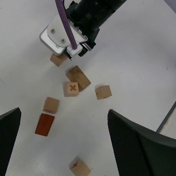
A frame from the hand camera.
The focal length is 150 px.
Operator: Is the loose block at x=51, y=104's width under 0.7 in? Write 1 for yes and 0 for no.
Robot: 0
